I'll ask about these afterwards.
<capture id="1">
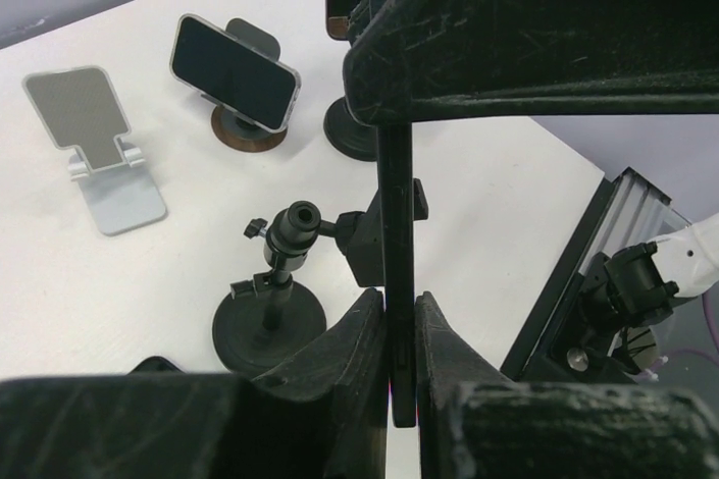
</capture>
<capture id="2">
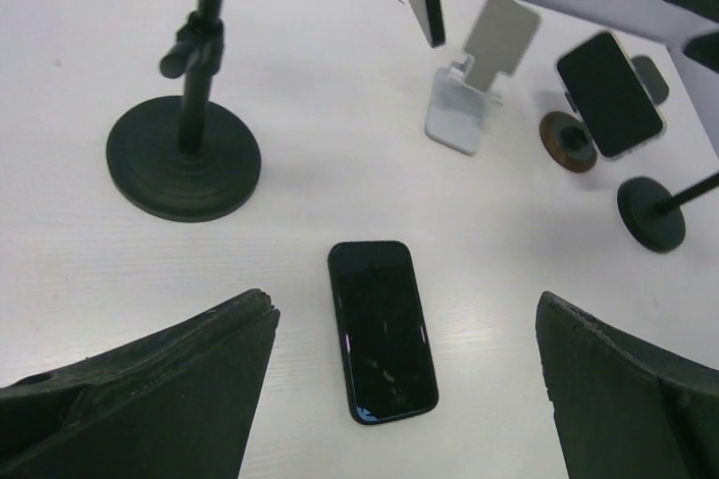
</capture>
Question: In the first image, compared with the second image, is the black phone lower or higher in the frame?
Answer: Higher

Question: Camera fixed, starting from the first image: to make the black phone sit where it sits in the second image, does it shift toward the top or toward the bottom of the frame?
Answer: Toward the bottom

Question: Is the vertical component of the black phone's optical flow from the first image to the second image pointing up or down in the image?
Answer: Down

